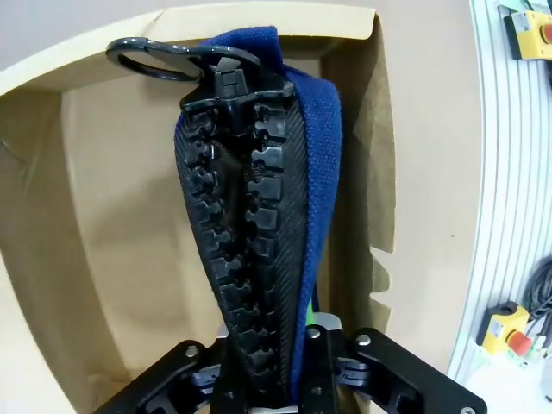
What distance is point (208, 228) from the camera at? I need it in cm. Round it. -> It's 8 cm away.
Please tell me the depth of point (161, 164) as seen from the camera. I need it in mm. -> It's 190 mm away.
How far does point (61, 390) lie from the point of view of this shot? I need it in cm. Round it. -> It's about 13 cm away.
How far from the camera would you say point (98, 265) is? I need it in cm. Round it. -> It's about 20 cm away.
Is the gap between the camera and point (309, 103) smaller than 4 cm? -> Nope.
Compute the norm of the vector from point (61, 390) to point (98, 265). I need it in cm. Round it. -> It's about 10 cm.
